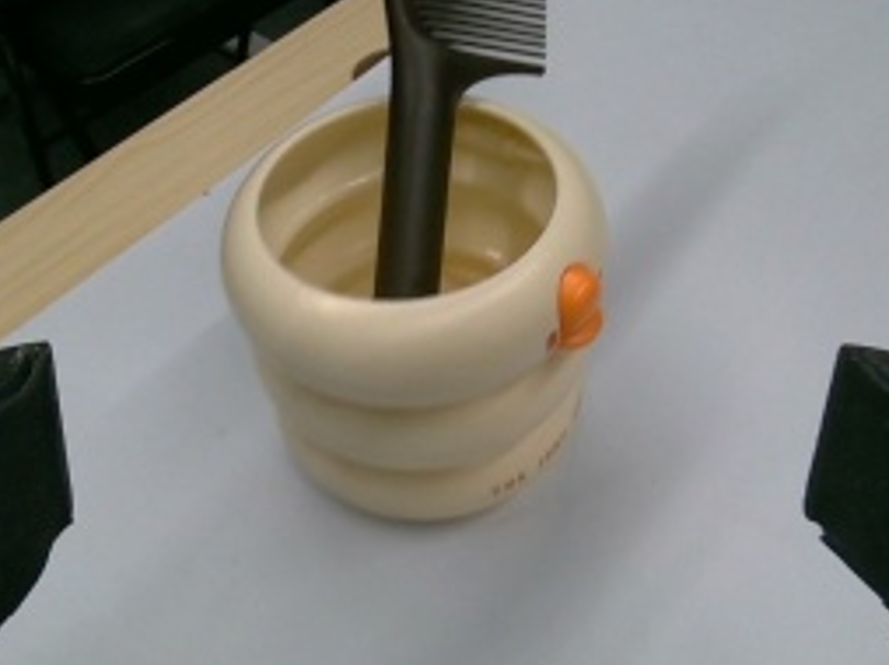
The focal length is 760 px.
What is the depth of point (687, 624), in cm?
21.8
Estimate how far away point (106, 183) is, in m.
0.403
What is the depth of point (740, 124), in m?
0.346
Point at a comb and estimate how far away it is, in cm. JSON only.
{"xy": [421, 113], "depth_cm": 20.4}
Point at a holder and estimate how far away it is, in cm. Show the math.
Location: (418, 341)
Edge pixels: (236, 311), (603, 311)
Apparent size = 603 − 236 = 367 px
True size ≈ 9.1 cm
Depth = focal length × true size ÷ apparent size = 760 × 9.1 ÷ 367 = 18.8 cm
